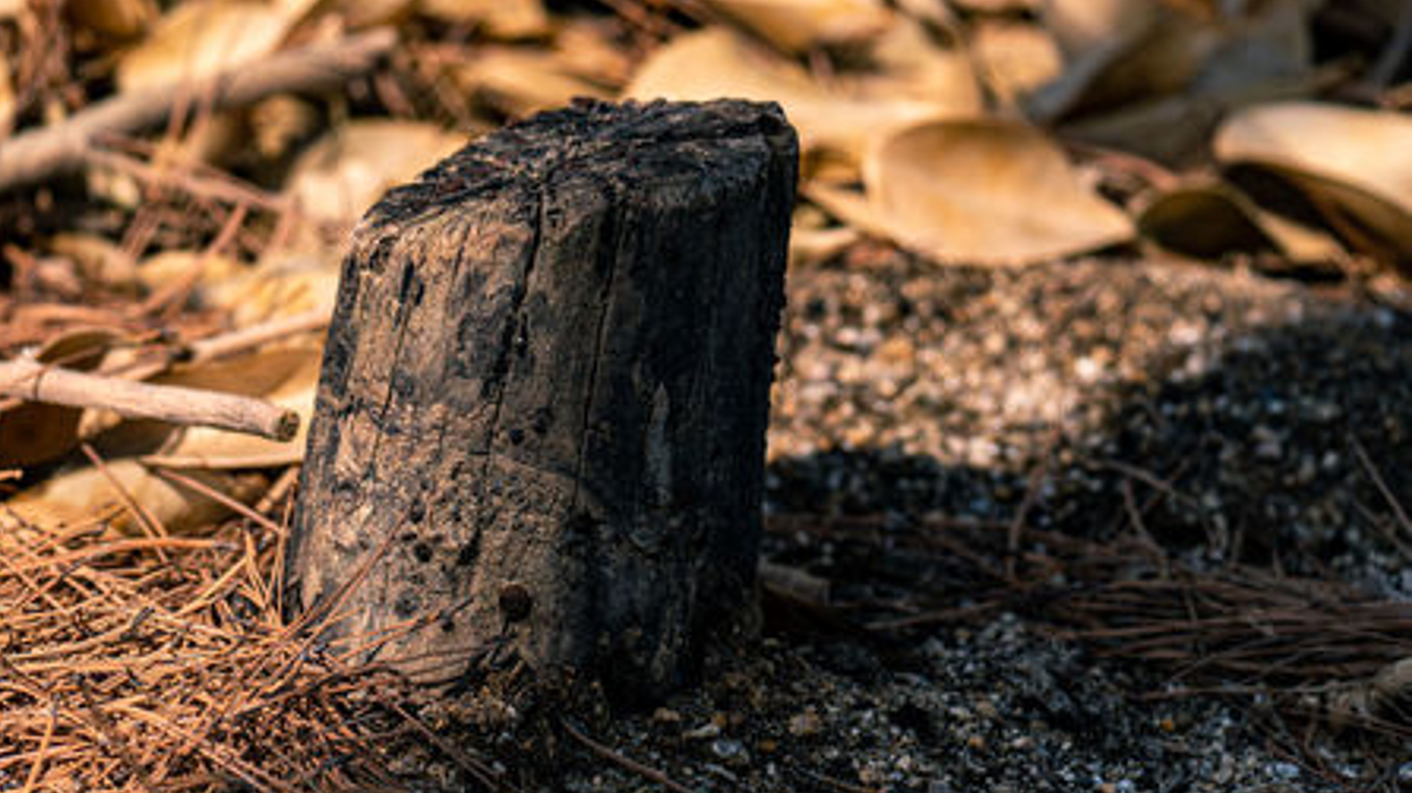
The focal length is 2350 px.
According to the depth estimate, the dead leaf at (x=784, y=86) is 79.4cm from the camera.
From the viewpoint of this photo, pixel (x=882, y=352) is 70.9cm away.
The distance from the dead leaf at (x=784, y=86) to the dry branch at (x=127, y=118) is 21.9cm.
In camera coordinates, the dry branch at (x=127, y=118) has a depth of 77.6cm.
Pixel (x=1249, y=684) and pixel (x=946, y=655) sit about 7.5cm from each other.
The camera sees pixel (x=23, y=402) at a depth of 58.6cm.
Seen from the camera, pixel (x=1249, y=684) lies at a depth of 57.7cm.
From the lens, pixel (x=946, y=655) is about 57.9cm away.
